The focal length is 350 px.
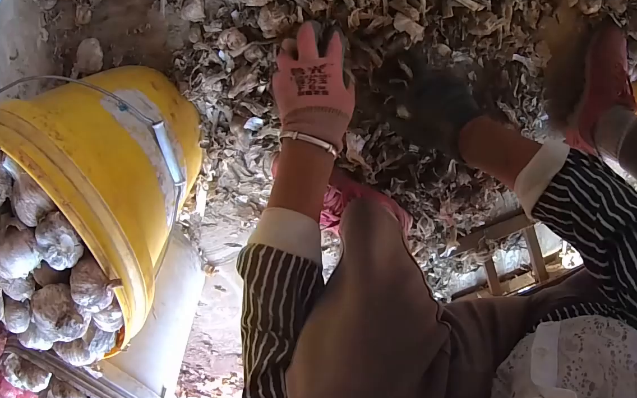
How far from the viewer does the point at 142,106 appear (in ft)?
1.18

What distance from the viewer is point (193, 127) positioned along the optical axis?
474 millimetres

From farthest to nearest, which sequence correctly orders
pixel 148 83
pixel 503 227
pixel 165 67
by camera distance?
pixel 503 227
pixel 165 67
pixel 148 83

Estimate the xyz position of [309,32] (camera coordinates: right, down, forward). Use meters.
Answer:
(-0.013, -0.191, 0.363)

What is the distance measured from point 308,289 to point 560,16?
1.809ft

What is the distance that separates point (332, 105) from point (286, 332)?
0.24 metres

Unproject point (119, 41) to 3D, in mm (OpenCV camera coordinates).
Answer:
(-320, -243, 436)

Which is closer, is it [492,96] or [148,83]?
[148,83]

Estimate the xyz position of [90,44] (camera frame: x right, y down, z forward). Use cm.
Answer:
(-36.0, -23.3, 40.7)

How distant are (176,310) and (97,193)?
0.38m

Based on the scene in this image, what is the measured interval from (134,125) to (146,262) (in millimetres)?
151

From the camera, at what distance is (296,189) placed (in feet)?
1.21

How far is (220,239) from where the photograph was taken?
0.64 m

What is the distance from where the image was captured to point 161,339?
0.47m

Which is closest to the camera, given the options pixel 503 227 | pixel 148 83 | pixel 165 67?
pixel 148 83

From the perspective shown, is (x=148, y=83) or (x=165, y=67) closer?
(x=148, y=83)

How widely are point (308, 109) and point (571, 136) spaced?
17.62 inches

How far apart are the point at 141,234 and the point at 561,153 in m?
0.41

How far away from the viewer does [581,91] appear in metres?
0.45

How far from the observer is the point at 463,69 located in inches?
18.02

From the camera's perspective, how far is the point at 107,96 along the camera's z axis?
1.038 feet

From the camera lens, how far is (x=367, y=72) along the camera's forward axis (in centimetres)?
44.8
